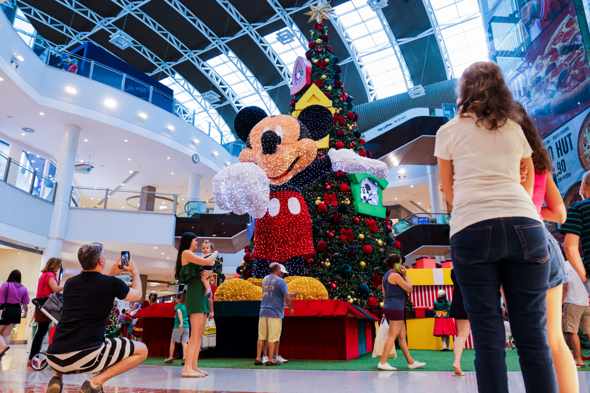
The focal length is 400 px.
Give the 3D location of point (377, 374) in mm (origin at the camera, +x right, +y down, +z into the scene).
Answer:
(783, 1684, 3828)

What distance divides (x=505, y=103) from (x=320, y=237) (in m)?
5.45

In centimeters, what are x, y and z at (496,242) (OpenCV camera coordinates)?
(65, 15, 130)

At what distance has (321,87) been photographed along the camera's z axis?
26.3 ft

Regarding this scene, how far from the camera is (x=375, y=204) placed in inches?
298

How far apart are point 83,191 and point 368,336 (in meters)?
11.6

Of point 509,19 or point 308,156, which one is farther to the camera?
point 509,19

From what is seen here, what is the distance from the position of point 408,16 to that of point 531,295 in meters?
21.5

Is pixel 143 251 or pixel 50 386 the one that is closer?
pixel 50 386

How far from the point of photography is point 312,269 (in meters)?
6.61

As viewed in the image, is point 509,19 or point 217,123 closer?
point 509,19

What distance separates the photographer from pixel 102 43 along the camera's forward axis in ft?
68.1

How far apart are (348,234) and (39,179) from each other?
1066 centimetres

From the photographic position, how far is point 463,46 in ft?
71.1

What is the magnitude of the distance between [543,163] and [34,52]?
608 inches

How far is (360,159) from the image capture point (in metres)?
5.42

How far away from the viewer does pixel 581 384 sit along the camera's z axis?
2879 mm

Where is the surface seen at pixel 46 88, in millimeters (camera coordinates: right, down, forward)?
(-8354, -3636, 13625)

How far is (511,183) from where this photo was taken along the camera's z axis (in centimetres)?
138

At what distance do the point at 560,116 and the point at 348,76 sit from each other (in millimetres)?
18129

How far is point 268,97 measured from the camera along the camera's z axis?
25453mm

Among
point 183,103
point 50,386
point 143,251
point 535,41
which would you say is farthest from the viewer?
point 183,103

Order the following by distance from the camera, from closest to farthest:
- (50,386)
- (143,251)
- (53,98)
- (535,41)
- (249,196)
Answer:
1. (50,386)
2. (249,196)
3. (535,41)
4. (53,98)
5. (143,251)
